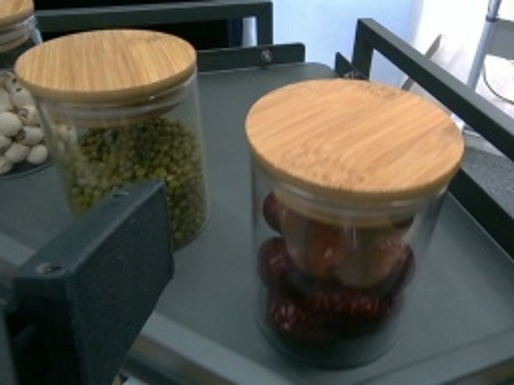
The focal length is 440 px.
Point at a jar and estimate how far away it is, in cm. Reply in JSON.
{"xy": [356, 143], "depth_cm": 12.8}
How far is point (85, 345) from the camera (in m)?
0.065
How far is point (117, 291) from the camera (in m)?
0.075
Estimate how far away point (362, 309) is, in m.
0.146
